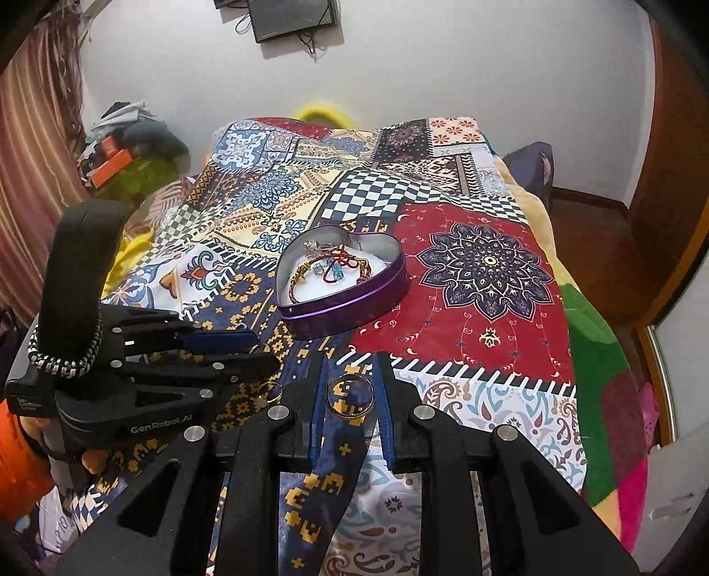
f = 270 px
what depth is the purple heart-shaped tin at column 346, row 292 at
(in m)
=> 0.172
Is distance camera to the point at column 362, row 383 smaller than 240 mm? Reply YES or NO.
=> YES
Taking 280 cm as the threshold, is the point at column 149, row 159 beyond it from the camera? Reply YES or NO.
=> NO
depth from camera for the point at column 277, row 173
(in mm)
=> 394
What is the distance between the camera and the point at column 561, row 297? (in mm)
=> 170
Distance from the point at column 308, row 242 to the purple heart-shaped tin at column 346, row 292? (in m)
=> 0.086
